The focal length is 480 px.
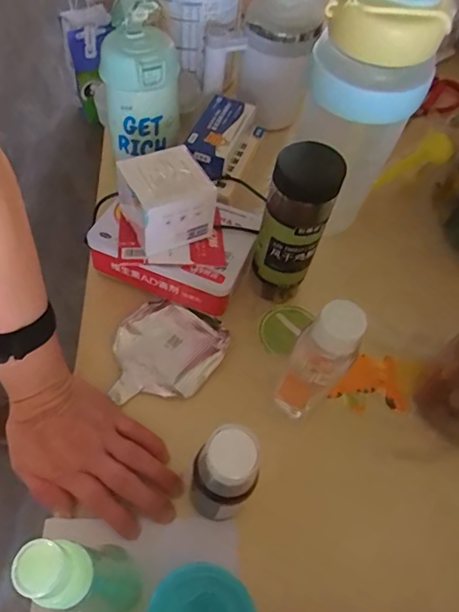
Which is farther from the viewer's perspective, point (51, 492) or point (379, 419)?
point (379, 419)

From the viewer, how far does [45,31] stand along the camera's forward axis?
1.478 meters

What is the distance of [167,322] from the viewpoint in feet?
1.494

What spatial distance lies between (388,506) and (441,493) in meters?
0.043

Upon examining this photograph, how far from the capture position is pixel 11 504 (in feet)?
2.663

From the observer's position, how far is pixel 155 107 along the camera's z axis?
466 mm

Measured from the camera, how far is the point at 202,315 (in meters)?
0.460

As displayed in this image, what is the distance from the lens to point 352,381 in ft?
1.457

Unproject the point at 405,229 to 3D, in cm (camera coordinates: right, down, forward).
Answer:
(20.2, -8.9, 56.9)

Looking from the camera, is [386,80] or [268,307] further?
[268,307]

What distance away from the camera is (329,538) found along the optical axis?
1.372 ft

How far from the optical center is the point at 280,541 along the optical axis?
42.5cm

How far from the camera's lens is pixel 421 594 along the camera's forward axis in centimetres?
39.0

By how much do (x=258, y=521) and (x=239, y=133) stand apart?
399 millimetres

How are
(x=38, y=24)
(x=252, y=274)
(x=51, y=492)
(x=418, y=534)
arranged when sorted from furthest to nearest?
1. (x=38, y=24)
2. (x=252, y=274)
3. (x=418, y=534)
4. (x=51, y=492)

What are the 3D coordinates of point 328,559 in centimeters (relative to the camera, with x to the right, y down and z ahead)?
(8.2, 21.4, 41.4)

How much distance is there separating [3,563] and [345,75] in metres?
0.853

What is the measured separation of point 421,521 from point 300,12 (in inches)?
19.79

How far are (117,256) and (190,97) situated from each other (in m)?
0.254

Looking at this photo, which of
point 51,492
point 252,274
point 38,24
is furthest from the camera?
point 38,24

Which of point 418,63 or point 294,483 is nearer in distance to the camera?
point 418,63

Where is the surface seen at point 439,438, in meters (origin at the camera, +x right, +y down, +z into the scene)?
(0.177, 0.112, 0.423)

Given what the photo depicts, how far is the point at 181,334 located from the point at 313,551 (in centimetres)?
21.9
